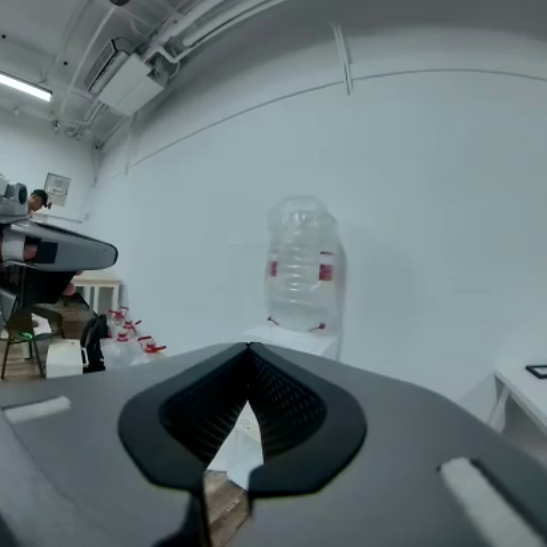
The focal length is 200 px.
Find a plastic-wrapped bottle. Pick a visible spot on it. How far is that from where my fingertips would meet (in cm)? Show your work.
Where the fingertips would meet: at (238, 339), depth ≈ 10.7 cm
Plastic-wrapped bottle: at (301, 272), depth ≈ 65.8 cm
Forward = object depth - fingertip depth = 65.8 - 10.7 = 55.1 cm
Right of the fingertips ≈ 17.6 cm
Down from the fingertips ≈ 3.9 cm
Distance = √(forward² + right² + down²) = √(55.1² + 17.6² + 3.9²) = 58.0 cm
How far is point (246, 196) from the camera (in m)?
1.14
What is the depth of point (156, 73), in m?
1.62
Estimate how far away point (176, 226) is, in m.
1.48
